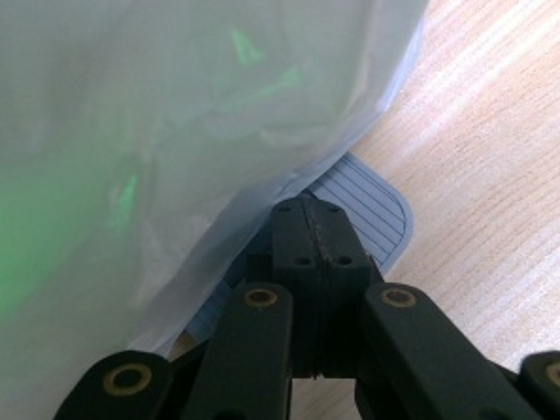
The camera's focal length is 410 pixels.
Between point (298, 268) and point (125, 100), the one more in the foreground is point (298, 268).
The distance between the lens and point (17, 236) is 13 centimeters.
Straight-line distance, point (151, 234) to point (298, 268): 7 centimeters.
